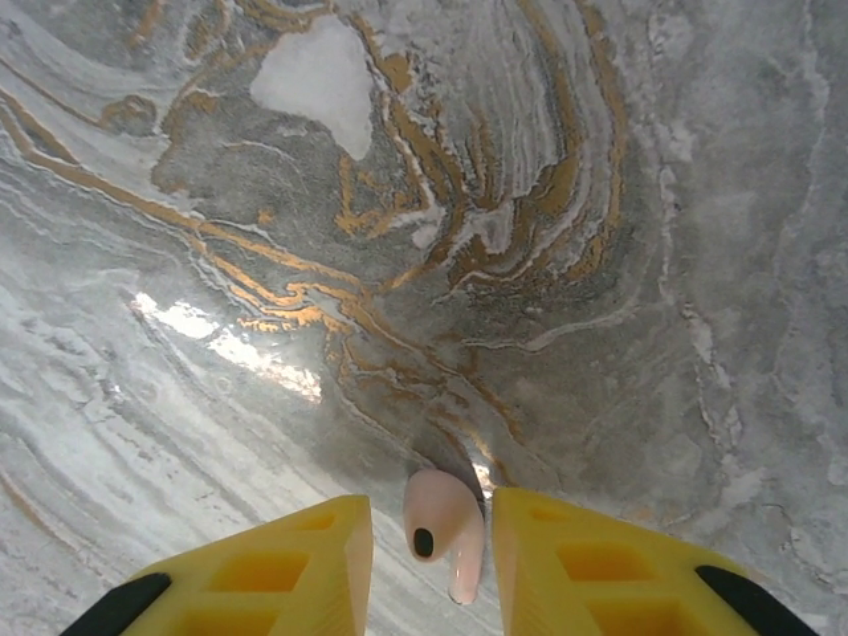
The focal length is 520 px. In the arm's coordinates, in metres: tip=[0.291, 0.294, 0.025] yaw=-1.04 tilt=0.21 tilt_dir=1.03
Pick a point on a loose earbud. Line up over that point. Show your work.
Loose earbud: pixel (440, 521)
Going straight down, the gripper lands at: (431, 514)
Error right in the image ≈ 0.001 m
Error up in the image ≈ 0.000 m
Image right, in the arm's axes = (cos(yaw), sin(yaw)) = (cos(-1.04), sin(-1.04)) = (0.506, -0.862)
Image up, in the arm's axes = (-sin(yaw), cos(yaw)) = (0.862, 0.506)
Move = error right × image right + error up × image up = 0.001 × (0.506, -0.862) + 0.000 × (0.862, 0.506) = (0.001, -0.001) m
Goal = tip + move = (0.291, 0.294) + (0.001, -0.001) = (0.292, 0.293) m
Length of the move = √(0.001² + (-0.001)²) = 0.001 m
Lined up before moving (within 0.02 m)? 0.001 < 0.02, so yes
